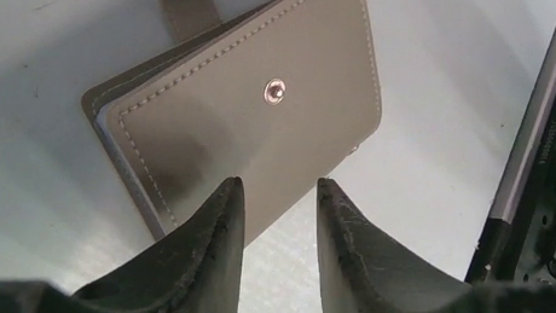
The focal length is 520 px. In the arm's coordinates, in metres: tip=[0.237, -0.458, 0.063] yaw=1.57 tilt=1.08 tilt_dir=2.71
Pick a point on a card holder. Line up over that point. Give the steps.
Card holder: pixel (250, 105)
Where the gripper would land: (195, 179)
Gap right in the picture ≈ 0.000 m
Gap up in the picture ≈ 0.025 m
Picture right, in the arm's axes = (cos(yaw), sin(yaw)) = (cos(1.57), sin(1.57)) = (0.001, 1.000)
Picture up, in the arm's axes = (-sin(yaw), cos(yaw)) = (-1.000, 0.001)
Move = gap right · picture right + gap up · picture up = 0.000 · (0.001, 1.000) + 0.025 · (-1.000, 0.001) = (-0.025, 0.000) m
Target = tip + move = (0.237, -0.458) + (-0.025, 0.000) = (0.212, -0.458) m
Distance to move = √((-0.025)² + 0.000²) = 0.025 m
Lined up already (within 0.02 m)? 0.025 ≥ 0.02, so no
